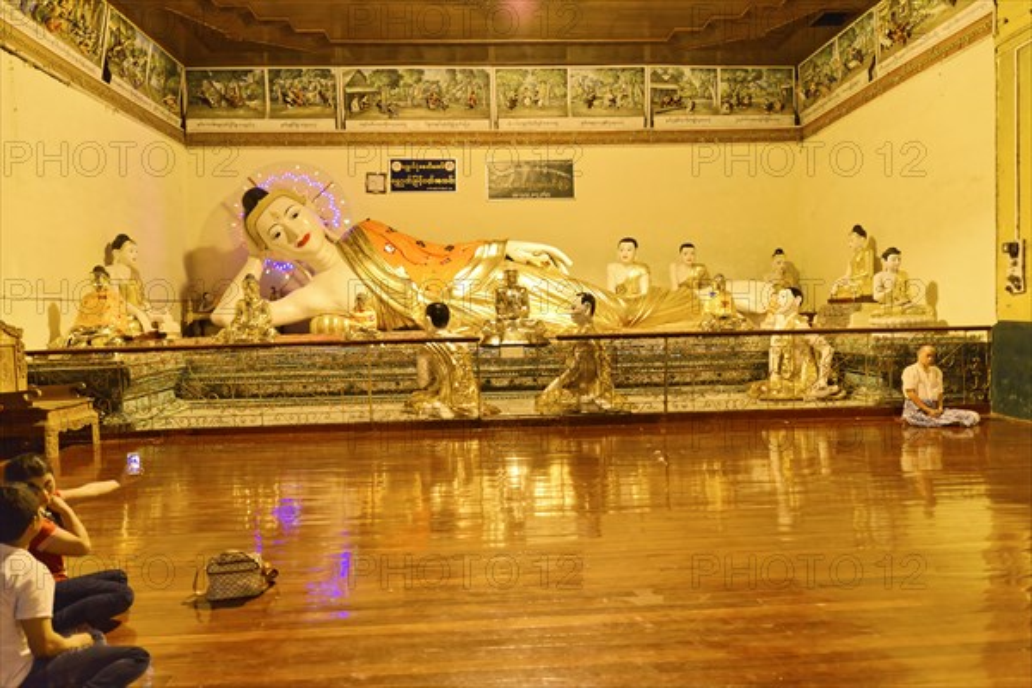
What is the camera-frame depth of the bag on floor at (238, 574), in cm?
266.6
